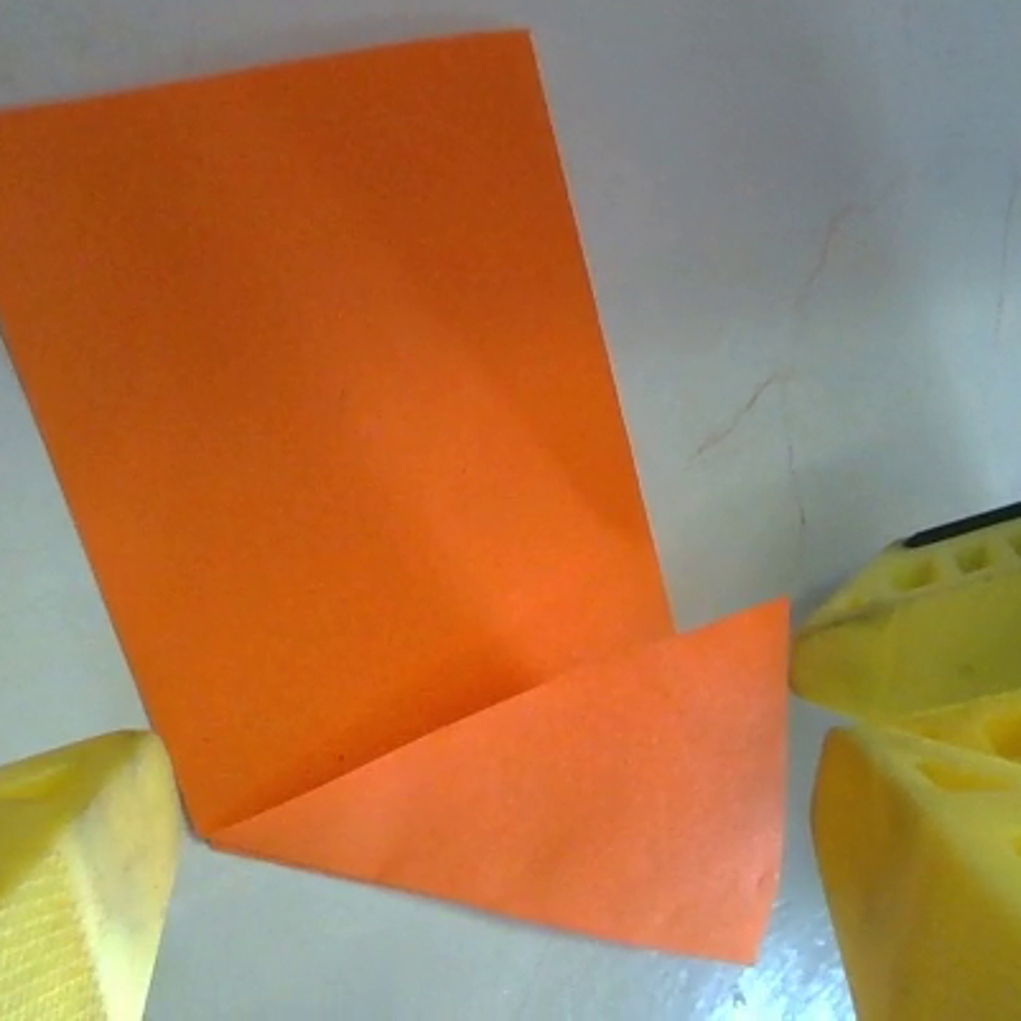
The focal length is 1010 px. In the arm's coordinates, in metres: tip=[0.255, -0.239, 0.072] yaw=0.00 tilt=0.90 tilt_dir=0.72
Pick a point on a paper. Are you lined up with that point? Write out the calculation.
Paper: pixel (324, 436)
Where the gripper would land, going straight down: (209, 700)
Offset right in the image ≈ 0.017 m
Offset up in the image ≈ 0.036 m
Image right, in the arm's axes = (cos(yaw), sin(yaw)) = (cos(0.00), sin(0.00)) = (1.000, 0.000)
Image up, in the arm's axes = (-sin(yaw), cos(yaw)) = (0.000, 1.000)
Move = offset right × image right + offset up × image up = 0.017 × (1.000, 0.000) + 0.036 × (0.000, 1.000) = (0.017, 0.036) m
Target = tip + move = (0.255, -0.239) + (0.017, 0.036) = (0.272, -0.203) m
Distance to move = √(0.017² + 0.036²) = 0.040 m
Lined up (within 0.02 m)? 0.040 ≥ 0.02, so no
